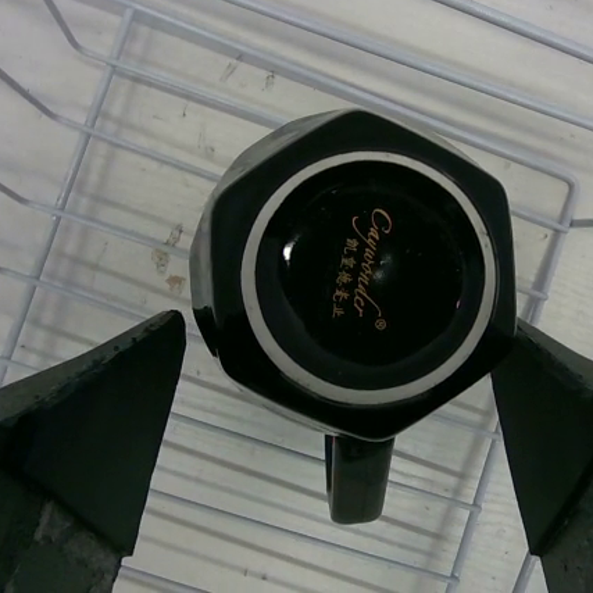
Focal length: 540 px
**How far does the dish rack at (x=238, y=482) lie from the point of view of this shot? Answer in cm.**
22.4

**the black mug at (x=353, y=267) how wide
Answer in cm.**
6.5

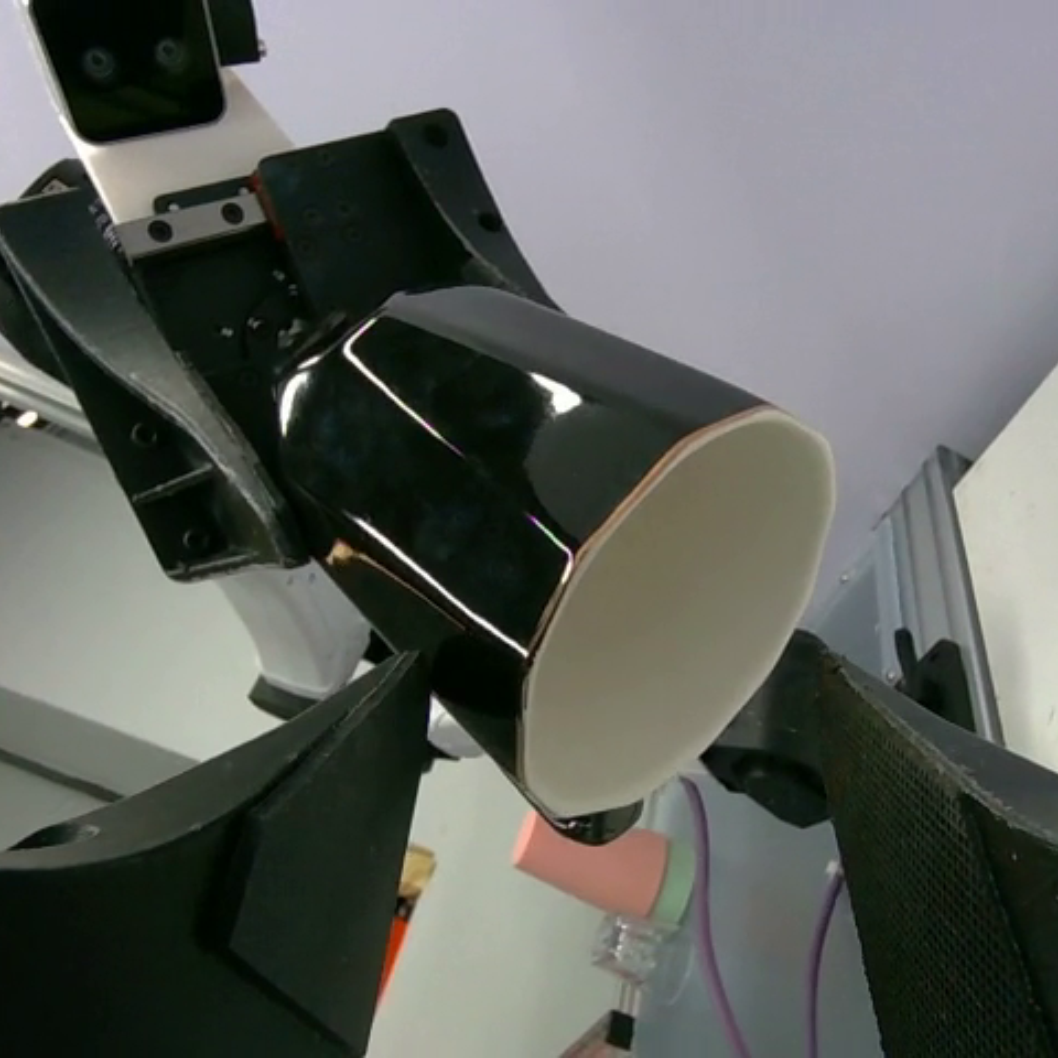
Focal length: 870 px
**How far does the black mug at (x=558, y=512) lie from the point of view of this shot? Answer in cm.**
13.0

